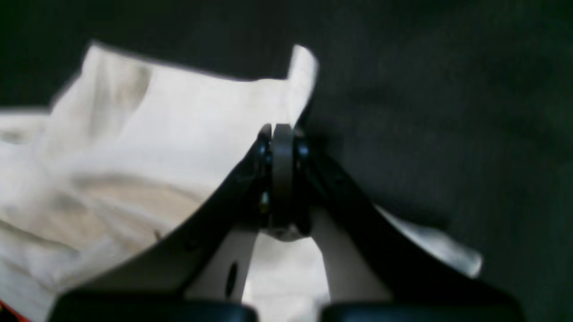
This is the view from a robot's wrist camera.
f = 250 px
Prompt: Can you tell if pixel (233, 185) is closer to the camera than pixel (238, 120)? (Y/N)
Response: Y

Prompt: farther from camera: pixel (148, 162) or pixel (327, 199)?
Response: pixel (148, 162)

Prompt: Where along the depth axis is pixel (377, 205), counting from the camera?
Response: 15.5 centimeters

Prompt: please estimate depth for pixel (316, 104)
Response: 14.6 centimeters

